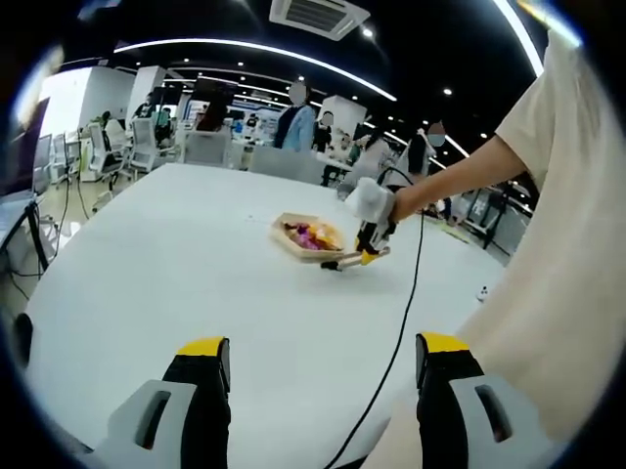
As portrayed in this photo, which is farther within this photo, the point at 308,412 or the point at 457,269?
the point at 457,269

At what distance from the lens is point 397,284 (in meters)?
0.498

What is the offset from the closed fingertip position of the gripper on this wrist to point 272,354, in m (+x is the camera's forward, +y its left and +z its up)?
(0.120, 0.059, -0.101)

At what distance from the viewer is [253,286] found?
0.347 metres

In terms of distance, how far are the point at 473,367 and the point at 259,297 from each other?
322mm

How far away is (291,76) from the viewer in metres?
3.986

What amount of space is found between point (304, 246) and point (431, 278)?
42.9 cm

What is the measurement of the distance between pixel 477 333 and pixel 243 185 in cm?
98.8

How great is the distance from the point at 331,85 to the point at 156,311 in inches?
219.51

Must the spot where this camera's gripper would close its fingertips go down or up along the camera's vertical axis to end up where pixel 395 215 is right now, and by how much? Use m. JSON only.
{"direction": "up", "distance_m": 0.099}

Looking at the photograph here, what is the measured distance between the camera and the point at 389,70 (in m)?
2.696

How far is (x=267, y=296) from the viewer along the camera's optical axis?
33.7cm

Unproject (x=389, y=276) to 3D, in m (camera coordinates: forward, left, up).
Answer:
(0.529, -0.192, -0.094)

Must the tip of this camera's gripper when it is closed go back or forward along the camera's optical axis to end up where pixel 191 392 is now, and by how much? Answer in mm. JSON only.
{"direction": "back", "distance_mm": 75}

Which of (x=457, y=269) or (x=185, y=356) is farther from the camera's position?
(x=457, y=269)

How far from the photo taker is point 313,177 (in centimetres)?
136.0

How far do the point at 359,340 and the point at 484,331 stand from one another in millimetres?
423

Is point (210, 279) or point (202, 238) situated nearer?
point (210, 279)

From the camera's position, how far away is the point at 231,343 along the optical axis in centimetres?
23.6

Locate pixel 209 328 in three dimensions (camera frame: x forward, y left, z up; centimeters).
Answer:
(24.2, 15.1, -12.3)

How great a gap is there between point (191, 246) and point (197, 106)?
540.7 cm

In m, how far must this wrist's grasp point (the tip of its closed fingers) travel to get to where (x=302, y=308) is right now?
0.226

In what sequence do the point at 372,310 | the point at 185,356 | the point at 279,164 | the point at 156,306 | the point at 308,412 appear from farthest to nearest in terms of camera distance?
1. the point at 279,164
2. the point at 372,310
3. the point at 156,306
4. the point at 308,412
5. the point at 185,356

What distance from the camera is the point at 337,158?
12.836 feet

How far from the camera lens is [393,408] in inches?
7.94

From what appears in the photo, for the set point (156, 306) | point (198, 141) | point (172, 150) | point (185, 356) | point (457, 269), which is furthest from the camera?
point (172, 150)

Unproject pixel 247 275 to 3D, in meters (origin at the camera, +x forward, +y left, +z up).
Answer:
(0.368, 0.131, -0.064)
